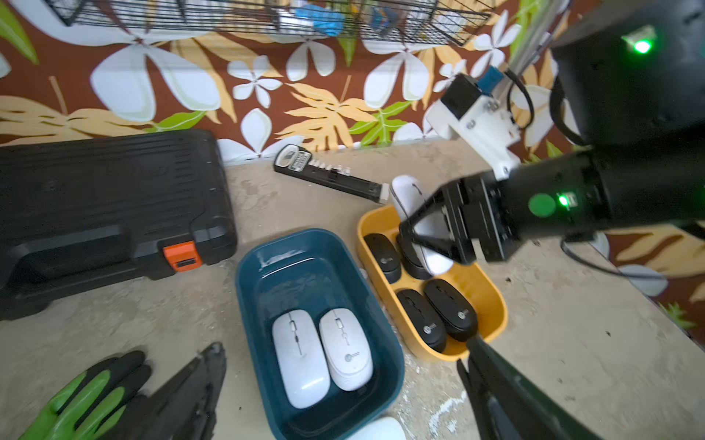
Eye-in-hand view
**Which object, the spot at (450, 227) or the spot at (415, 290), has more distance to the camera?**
Of the spot at (450, 227) and the spot at (415, 290), the one with the larger depth is the spot at (415, 290).

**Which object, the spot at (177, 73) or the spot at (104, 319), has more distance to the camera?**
Of the spot at (177, 73) and the spot at (104, 319), the one with the larger depth is the spot at (177, 73).

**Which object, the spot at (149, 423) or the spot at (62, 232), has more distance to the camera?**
Of the spot at (149, 423) and the spot at (62, 232), the one with the larger depth is the spot at (62, 232).

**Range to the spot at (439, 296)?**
The camera sees the spot at (439, 296) at a depth of 15.9 inches.

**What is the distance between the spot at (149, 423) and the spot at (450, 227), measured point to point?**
Measured point to point, the spot at (149, 423) and the spot at (450, 227) are 7.8 inches apart.

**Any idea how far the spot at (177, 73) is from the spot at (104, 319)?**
The vector from the spot at (177, 73) to the spot at (104, 319) has a length of 15.1 inches.

